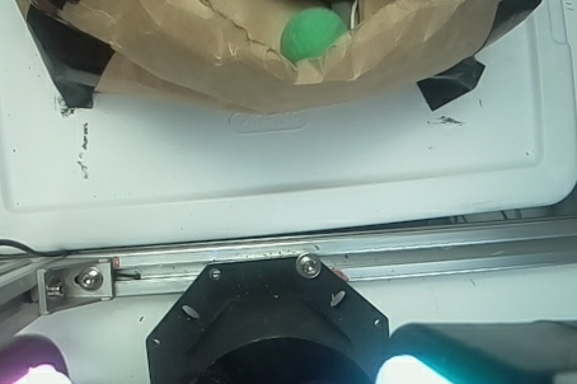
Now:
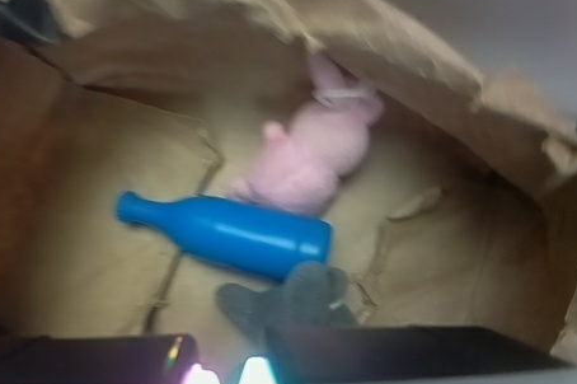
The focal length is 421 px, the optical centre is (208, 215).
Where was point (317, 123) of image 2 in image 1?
out of view
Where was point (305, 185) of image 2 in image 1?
out of view
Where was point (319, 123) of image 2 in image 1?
out of view
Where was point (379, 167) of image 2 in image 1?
out of view
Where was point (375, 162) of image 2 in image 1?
out of view
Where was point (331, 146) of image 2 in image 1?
out of view
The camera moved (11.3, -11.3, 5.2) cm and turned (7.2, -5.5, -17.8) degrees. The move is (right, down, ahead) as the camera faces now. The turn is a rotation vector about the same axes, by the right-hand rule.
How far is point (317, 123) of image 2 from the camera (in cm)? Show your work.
Match in image 1: out of view, so can't triangulate
Depth by eye ≈ 19.5 cm
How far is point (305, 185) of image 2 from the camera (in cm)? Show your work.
Match in image 1: out of view, so can't triangulate
Depth by eye ≈ 20.4 cm
